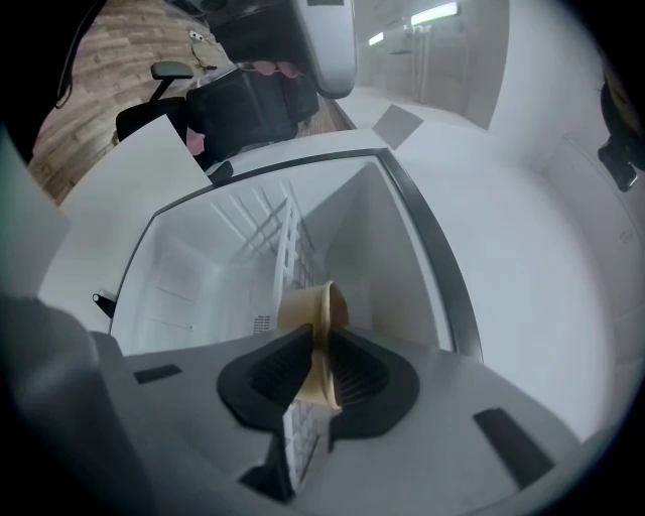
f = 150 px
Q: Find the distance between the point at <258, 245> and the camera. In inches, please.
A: About 11.8 inches.
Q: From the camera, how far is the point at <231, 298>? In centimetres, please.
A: About 32.1 centimetres.
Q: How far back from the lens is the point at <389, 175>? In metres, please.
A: About 0.140 metres.
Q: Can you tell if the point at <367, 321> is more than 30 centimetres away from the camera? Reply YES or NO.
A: NO.
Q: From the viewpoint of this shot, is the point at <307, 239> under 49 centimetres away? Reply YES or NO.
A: YES.
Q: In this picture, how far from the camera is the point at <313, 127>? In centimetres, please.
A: About 93.2 centimetres.
